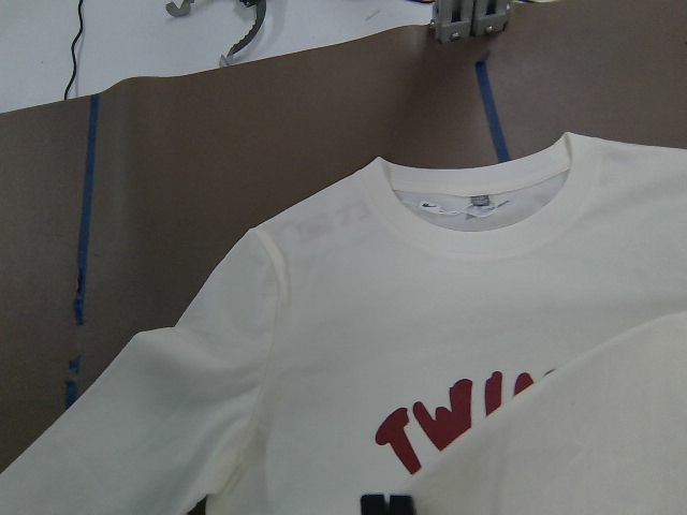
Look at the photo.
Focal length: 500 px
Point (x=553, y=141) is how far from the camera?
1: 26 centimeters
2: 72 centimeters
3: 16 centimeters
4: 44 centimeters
4: 44 centimeters
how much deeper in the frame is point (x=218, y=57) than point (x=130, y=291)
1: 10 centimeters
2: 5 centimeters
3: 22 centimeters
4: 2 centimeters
3: 22 centimeters
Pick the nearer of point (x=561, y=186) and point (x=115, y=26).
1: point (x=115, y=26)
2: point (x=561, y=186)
2: point (x=561, y=186)
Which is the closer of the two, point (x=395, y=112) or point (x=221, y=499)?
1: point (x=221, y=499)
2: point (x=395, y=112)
1: point (x=221, y=499)
